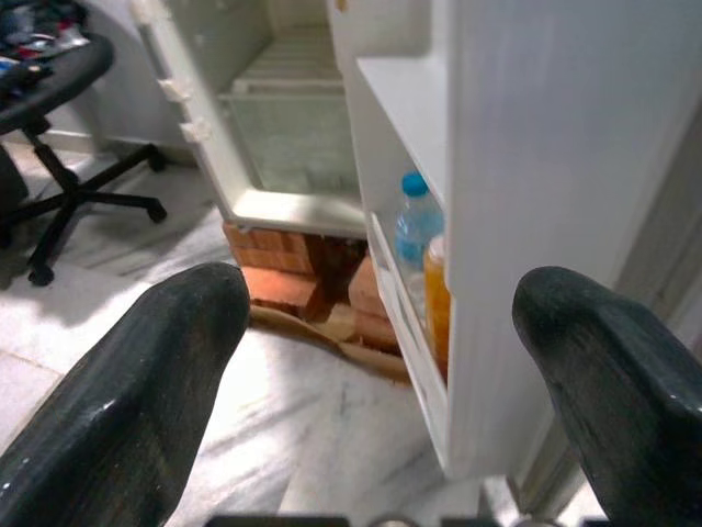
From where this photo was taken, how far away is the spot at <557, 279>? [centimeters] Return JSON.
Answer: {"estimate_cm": 8.9}
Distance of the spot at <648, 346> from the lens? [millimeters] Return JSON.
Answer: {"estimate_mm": 65}
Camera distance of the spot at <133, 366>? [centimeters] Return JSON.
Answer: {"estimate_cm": 6.2}
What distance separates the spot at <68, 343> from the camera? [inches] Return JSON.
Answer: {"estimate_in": 43.5}
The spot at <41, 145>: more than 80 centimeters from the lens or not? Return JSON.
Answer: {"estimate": true}
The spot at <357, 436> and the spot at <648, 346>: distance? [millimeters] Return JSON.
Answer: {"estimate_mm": 840}
